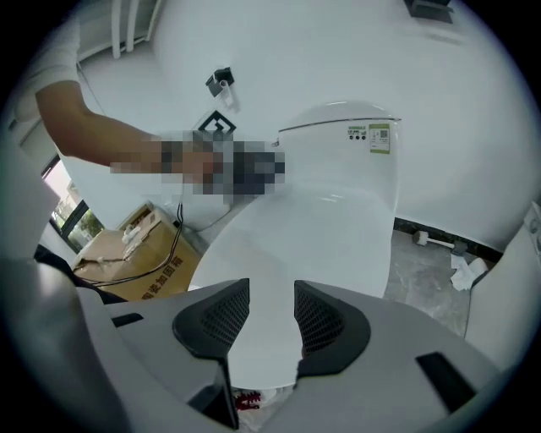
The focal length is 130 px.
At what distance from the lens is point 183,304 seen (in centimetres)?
5.9

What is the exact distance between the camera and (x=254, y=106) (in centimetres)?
64.1

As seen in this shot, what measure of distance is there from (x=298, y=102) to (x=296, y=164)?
400 millimetres

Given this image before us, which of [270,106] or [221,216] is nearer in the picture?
[270,106]

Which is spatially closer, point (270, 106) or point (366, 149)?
point (366, 149)

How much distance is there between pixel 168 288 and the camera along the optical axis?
0.570 metres

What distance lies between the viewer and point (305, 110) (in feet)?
0.959

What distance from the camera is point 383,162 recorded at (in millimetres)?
240

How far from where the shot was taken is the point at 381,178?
259mm

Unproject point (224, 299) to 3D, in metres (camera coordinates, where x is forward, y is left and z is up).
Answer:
(0.075, 0.033, -0.055)

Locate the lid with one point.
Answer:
(321,228)

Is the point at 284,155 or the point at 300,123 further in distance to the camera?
the point at 284,155

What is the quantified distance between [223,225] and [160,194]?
36.69 inches

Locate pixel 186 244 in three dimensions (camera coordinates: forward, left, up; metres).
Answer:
(0.666, 0.515, -0.155)

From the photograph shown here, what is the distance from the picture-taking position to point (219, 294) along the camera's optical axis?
0.076 m

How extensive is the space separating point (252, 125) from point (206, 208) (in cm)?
79.9

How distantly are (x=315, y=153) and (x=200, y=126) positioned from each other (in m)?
0.316

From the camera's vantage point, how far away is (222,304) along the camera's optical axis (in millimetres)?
73
